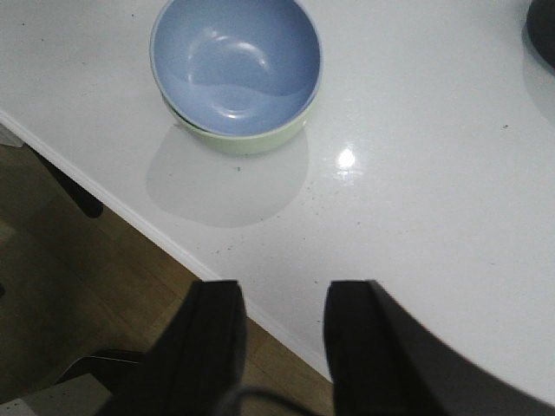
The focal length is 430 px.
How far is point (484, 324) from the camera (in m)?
0.31
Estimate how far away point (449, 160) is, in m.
0.38
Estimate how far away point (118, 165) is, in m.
0.38
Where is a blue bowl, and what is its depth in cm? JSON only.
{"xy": [236, 62], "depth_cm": 39.0}
